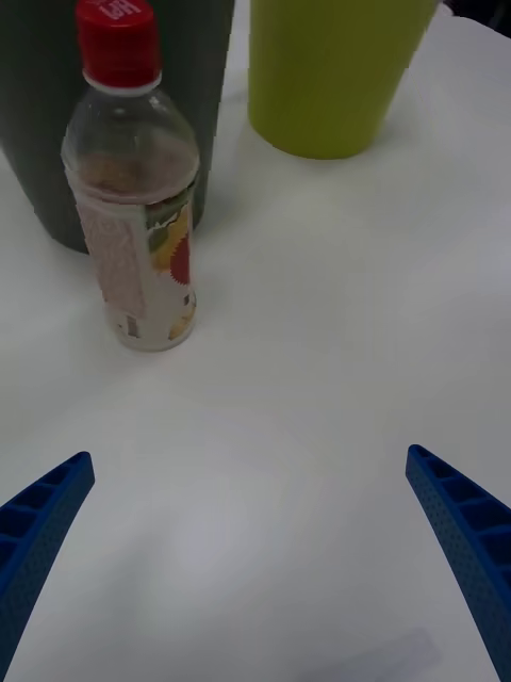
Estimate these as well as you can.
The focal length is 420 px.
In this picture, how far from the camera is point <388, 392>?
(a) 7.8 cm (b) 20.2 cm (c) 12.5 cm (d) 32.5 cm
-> (d) 32.5 cm
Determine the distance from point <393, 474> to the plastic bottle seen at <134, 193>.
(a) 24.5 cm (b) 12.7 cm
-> (a) 24.5 cm
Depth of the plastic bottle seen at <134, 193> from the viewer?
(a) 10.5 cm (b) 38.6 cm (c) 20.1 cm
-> (c) 20.1 cm
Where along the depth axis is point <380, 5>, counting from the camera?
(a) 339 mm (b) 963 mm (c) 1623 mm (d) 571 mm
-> (a) 339 mm
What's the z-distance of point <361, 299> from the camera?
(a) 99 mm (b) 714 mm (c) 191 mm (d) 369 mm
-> (d) 369 mm
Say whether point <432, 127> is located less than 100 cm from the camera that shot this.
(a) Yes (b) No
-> (a) Yes
